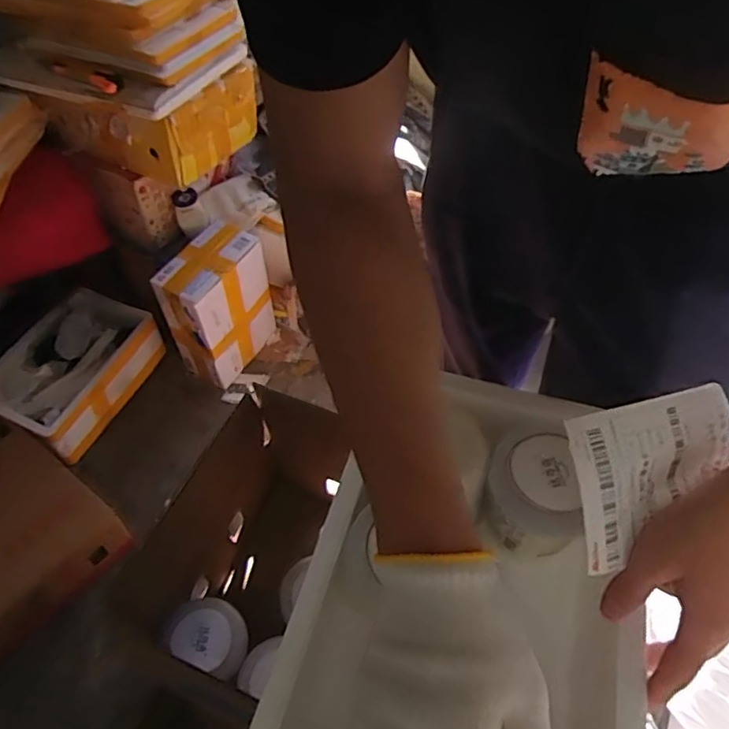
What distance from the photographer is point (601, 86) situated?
0.744 ft

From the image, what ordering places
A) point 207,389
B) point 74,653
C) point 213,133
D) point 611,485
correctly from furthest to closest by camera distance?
1. point 207,389
2. point 213,133
3. point 74,653
4. point 611,485

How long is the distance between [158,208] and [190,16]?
0.343 meters

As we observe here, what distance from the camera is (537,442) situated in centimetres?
47.8

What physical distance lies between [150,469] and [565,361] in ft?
2.997

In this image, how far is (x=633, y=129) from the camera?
23.7 centimetres

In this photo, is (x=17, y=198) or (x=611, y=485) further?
(x=17, y=198)

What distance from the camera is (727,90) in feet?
0.646

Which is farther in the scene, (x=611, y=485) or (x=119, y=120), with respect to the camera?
(x=119, y=120)

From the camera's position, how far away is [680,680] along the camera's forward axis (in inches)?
13.76

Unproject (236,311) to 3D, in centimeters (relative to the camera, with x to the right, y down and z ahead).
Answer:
(-25.8, -10.7, 116.7)

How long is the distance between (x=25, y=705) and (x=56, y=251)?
780 mm

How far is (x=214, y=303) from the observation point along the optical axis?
1.096 meters

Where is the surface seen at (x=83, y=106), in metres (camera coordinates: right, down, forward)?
(-0.482, -0.444, 0.985)

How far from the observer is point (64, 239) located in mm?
1093

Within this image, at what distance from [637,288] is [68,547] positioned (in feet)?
3.036

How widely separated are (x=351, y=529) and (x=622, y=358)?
0.887 ft

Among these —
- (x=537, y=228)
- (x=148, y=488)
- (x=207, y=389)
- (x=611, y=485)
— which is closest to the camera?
(x=611, y=485)

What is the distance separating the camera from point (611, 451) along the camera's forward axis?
0.350 metres

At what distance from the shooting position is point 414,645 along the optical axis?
0.308 m

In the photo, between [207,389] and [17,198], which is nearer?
[17,198]

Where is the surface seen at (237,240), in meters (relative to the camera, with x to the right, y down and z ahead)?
(-0.246, -0.240, 1.121)

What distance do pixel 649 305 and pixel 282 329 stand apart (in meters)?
0.979
